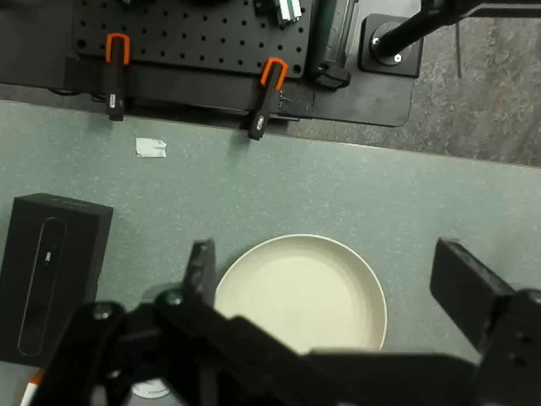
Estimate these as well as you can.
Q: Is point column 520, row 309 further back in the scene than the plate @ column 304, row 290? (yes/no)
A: no
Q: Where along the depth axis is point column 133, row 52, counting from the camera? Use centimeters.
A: 53.8cm
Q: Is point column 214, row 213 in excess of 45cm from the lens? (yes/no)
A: yes
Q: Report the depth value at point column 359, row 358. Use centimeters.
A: 9.7cm
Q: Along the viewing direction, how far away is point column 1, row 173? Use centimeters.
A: 53.6cm
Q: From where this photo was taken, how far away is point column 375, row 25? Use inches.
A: 23.8in
